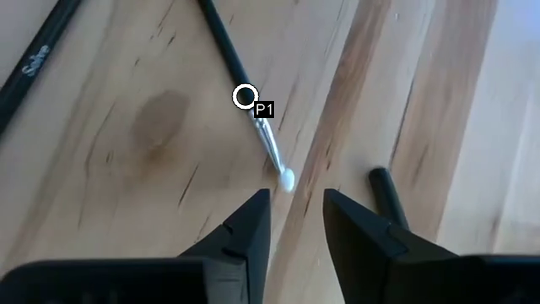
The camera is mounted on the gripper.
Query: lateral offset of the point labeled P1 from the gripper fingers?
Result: 2.4 centimetres left
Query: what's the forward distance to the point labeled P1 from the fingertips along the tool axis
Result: 2.4 centimetres
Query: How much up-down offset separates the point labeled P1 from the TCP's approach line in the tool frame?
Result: 3.7 centimetres up
